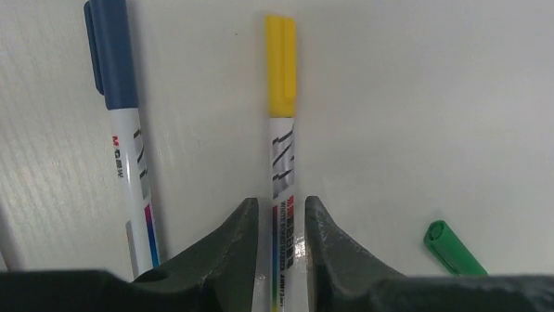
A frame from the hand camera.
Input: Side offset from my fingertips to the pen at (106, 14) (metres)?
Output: left by 0.058 meters
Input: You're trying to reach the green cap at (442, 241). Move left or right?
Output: right
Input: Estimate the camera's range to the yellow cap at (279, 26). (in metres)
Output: 0.142 meters
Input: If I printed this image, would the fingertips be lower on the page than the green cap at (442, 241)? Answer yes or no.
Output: no
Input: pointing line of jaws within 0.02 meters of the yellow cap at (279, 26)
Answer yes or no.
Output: no
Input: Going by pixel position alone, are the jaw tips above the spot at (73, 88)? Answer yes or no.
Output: no
